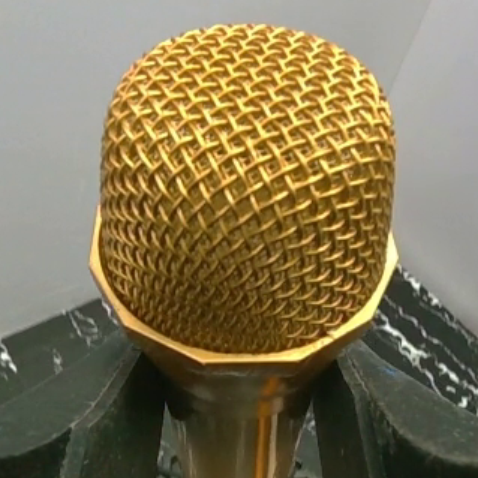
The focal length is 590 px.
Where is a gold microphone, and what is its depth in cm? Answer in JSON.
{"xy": [246, 253], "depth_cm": 7.5}
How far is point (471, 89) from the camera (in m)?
0.695
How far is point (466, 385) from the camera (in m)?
0.708
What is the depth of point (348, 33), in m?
0.662
